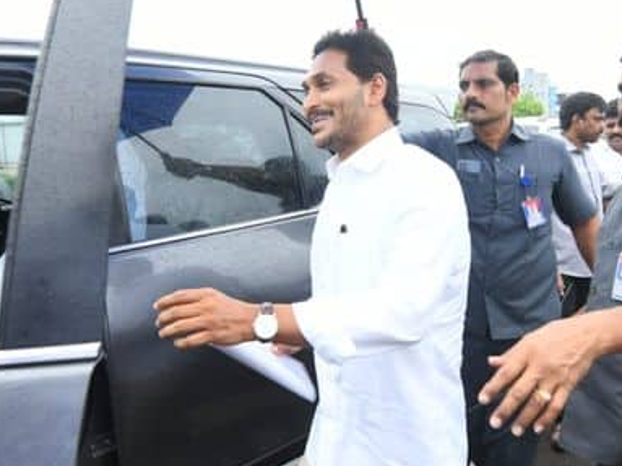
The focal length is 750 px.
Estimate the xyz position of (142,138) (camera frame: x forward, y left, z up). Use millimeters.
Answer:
(1938, 442, 244)

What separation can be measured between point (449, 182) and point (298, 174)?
86 centimetres

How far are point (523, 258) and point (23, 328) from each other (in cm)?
207

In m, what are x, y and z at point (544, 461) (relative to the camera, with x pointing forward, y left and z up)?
(3.85, -1.17, -1.15)

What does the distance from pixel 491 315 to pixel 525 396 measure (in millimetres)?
1627

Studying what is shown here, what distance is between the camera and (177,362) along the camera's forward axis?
1.72 m

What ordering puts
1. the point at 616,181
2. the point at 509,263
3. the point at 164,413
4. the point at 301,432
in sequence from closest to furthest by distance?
the point at 164,413 → the point at 301,432 → the point at 509,263 → the point at 616,181

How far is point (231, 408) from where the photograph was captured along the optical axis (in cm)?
188

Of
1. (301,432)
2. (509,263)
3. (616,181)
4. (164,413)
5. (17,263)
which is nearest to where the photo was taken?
(17,263)

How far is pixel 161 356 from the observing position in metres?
1.68

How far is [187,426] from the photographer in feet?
5.70

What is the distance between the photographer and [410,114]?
12.3ft

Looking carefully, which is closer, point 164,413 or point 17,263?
point 17,263

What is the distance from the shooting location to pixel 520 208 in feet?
9.31

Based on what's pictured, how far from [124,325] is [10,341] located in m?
0.50

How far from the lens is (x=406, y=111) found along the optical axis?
12.3 feet

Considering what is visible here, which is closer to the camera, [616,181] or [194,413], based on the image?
[194,413]

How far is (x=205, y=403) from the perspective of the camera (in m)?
1.79

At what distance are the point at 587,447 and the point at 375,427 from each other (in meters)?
0.50

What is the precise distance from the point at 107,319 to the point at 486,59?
196cm

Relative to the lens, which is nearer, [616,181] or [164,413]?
[164,413]

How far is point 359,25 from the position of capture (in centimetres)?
236

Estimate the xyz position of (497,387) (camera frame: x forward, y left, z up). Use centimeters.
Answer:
(118, -28, -24)
